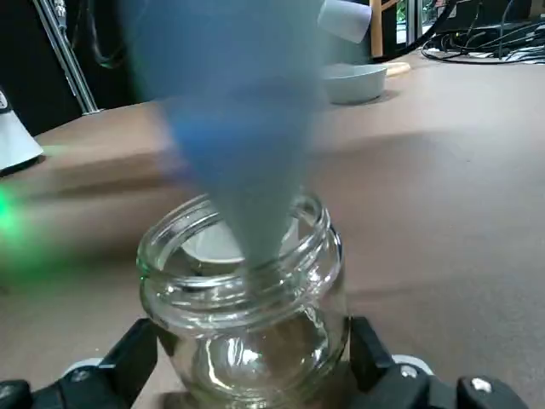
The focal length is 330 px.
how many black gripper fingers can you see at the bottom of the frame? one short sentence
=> There are two black gripper fingers.
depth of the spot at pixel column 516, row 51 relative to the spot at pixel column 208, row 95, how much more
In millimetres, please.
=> ~611 mm
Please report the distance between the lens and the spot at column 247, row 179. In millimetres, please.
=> ~125 mm
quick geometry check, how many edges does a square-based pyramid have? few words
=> Eight edges
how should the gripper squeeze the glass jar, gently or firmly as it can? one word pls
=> Gently
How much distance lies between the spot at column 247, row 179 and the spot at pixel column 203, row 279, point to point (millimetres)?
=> ~40 mm
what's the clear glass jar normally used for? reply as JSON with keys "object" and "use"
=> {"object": "glass jar", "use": "storing food or small items"}
